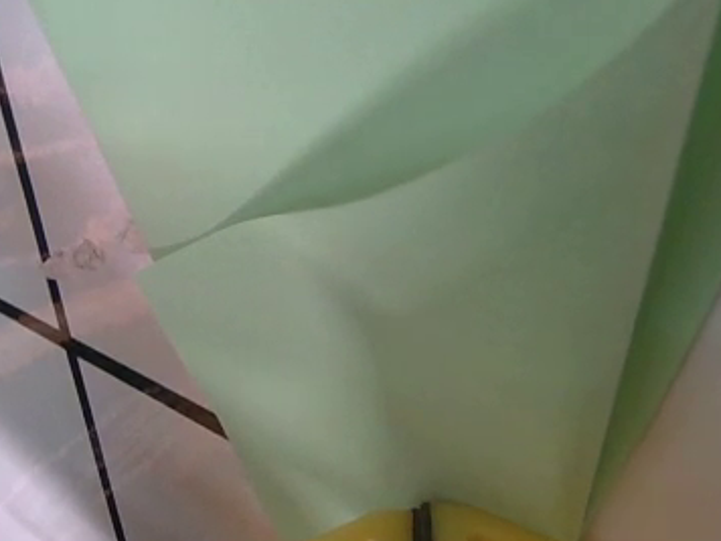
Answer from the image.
Query: From this vantage point, how far off is the spot at pixel (290, 276)? Tell me briefly.
Result: Depth: 0.094 m.
Query: So how far away from us is the spot at pixel (719, 497) in this picture? Tell me briefly.
Result: Estimated at 0.067 m.
Query: Depth to the spot at pixel (539, 185), please. Tell me briefly.
Result: Somewhere near 0.068 m.
